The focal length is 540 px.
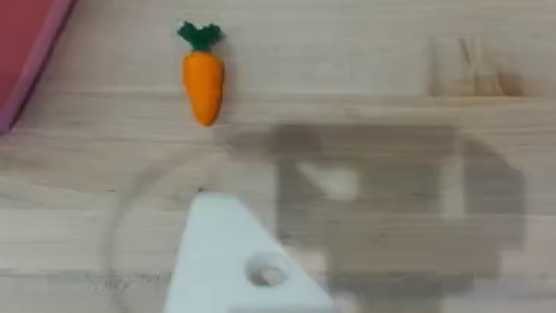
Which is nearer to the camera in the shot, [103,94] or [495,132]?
[495,132]

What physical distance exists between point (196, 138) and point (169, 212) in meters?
0.061

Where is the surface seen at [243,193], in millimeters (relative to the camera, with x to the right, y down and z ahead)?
(-26, 29, 427)

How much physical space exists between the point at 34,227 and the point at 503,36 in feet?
1.315

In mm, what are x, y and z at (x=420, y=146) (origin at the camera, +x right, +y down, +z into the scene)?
(113, -8, 420)

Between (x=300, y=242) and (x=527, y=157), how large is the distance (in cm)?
19.1

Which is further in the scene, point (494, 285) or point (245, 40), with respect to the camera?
point (245, 40)

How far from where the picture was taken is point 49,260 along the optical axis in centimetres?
43.4

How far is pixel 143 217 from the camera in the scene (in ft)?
1.417

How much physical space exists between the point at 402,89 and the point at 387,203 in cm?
9.3

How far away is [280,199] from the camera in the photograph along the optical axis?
0.424 meters

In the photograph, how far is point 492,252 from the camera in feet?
1.322

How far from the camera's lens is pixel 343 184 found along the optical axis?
42.1cm

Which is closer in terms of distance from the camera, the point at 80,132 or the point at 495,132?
the point at 495,132

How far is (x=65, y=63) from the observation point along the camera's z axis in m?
0.457

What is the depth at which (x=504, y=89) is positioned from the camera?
16.52 inches

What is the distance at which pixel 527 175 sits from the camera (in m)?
0.408

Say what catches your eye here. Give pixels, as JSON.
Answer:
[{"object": "bare white holder", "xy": [230, 297]}]
